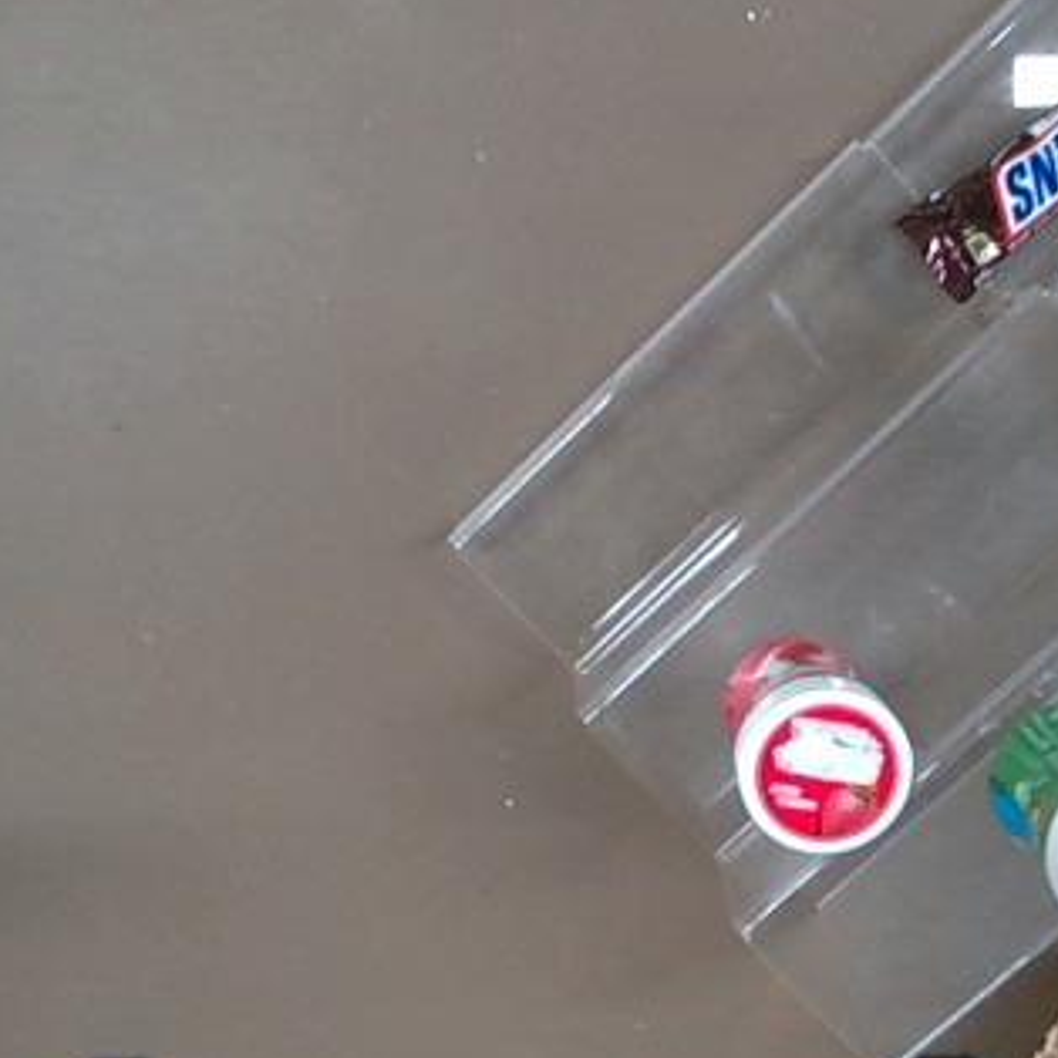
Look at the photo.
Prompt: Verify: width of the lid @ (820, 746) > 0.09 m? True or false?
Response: false

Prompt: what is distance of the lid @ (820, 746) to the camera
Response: 0.404 m

